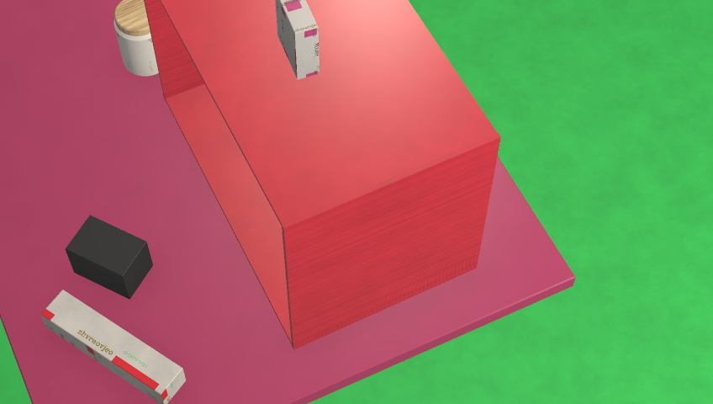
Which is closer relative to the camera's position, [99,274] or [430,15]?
[99,274]

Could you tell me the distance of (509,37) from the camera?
2.765 m

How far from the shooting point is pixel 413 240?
62.72 inches

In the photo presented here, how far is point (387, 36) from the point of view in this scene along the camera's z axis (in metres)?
1.560

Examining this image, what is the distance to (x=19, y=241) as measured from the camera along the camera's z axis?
5.817 feet

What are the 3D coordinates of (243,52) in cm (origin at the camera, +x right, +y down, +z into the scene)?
(-13.9, -18.3, 154.5)

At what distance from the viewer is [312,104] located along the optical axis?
4.938ft

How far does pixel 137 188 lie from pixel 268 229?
0.205 m

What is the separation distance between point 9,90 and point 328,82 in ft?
2.055

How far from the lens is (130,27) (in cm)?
183.4

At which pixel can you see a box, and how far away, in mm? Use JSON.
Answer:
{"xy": [109, 257], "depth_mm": 1684}

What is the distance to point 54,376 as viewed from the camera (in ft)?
5.469

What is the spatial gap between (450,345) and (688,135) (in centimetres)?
70.6

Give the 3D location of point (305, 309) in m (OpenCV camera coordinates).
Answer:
(-0.065, 0.137, 1.607)

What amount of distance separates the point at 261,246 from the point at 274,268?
4.1cm

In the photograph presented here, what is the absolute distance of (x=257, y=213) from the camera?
1.793m

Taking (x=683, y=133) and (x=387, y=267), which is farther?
(x=683, y=133)

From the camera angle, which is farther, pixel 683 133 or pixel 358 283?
pixel 683 133
